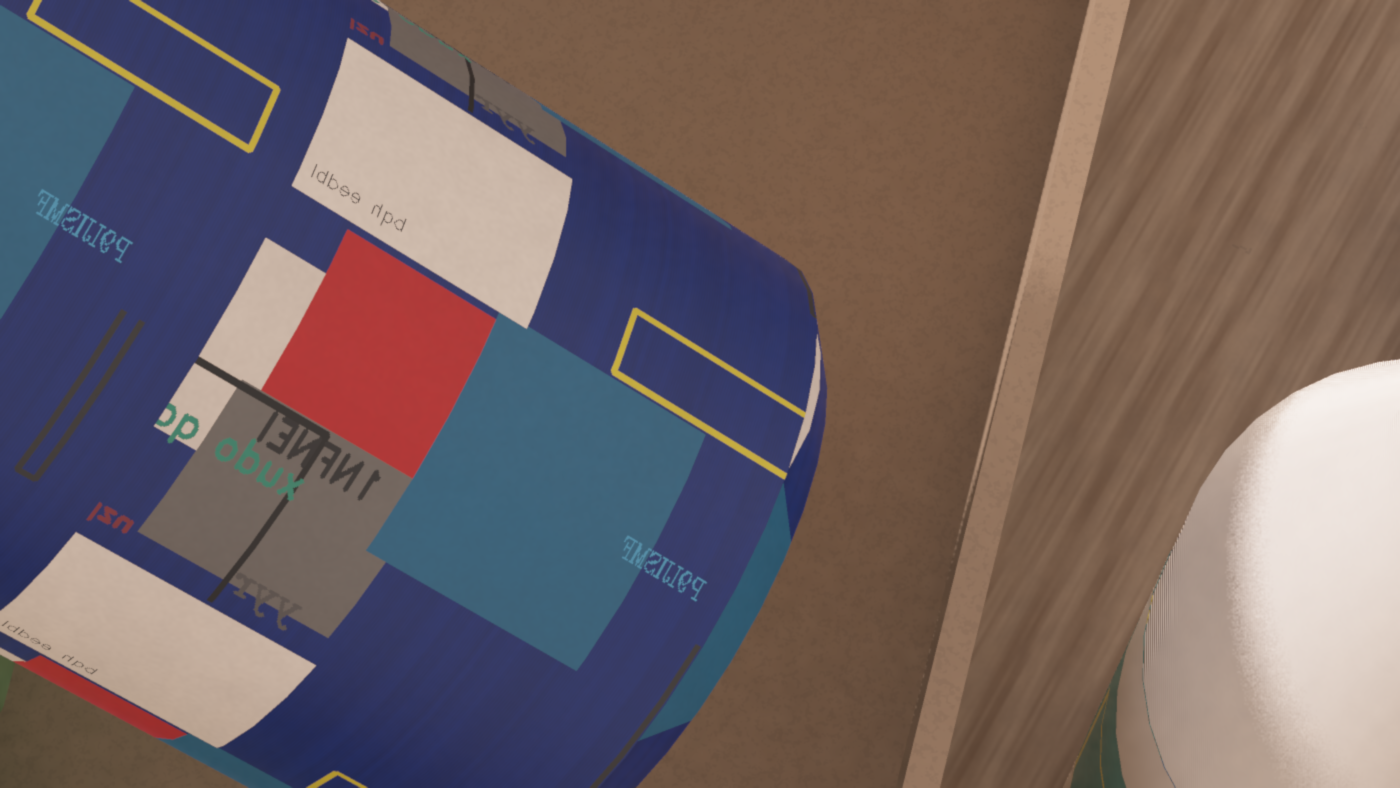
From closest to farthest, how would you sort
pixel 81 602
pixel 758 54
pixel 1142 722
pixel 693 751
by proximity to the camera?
1. pixel 81 602
2. pixel 1142 722
3. pixel 693 751
4. pixel 758 54

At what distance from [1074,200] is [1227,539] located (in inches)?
2.38

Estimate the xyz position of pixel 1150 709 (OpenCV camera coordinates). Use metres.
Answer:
(0.051, 0.036, 0.383)

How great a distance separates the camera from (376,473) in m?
0.339

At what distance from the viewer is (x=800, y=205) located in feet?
1.735

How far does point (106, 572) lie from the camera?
341 millimetres

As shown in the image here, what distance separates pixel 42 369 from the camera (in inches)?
12.96

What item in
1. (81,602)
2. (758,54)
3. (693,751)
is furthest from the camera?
(758,54)

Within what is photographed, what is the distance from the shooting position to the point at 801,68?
0.537 meters

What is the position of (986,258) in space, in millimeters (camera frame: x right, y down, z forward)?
(44, -21, 526)

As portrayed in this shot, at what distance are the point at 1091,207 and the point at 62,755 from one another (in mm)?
179

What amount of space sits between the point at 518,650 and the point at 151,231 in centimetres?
5.8

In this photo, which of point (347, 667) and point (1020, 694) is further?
point (1020, 694)

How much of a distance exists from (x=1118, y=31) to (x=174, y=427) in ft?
0.446

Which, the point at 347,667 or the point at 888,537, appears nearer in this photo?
the point at 347,667

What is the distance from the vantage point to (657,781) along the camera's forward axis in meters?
0.496

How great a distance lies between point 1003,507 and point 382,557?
81 millimetres

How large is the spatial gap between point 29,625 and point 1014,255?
0.217 meters

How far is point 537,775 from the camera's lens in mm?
355

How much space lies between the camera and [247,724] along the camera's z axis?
35.5 cm

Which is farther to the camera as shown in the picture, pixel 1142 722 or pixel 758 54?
pixel 758 54

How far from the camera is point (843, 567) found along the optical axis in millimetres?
508

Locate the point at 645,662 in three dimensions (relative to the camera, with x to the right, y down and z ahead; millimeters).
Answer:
(-6, 28, 351)
